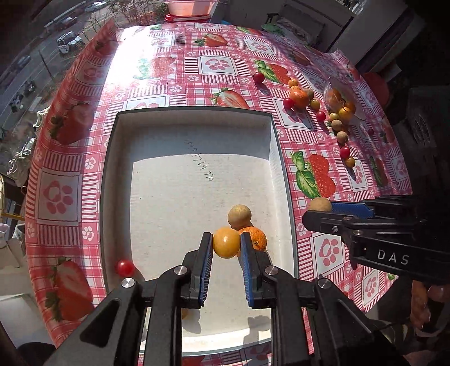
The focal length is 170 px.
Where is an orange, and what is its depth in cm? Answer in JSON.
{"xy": [258, 236], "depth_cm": 17.3}
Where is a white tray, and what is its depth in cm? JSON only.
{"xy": [160, 200], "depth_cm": 18.8}
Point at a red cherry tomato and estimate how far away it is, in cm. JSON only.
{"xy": [125, 267], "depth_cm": 14.7}
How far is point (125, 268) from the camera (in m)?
0.147
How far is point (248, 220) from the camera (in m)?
0.186
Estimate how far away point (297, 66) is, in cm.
33.5
